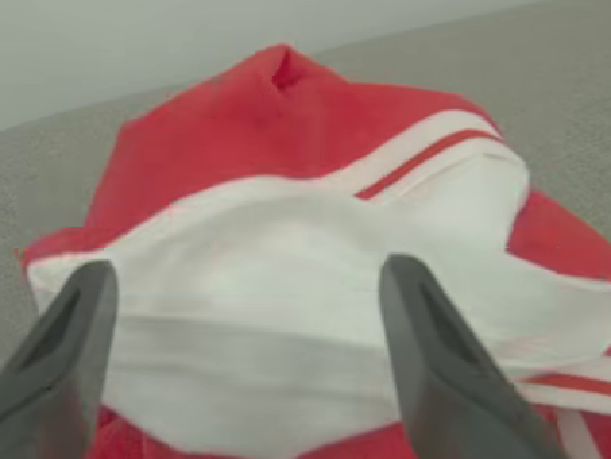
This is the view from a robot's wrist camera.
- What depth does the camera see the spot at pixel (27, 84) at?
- 19.2 in, roughly.
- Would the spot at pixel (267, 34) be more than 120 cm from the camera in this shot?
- No.
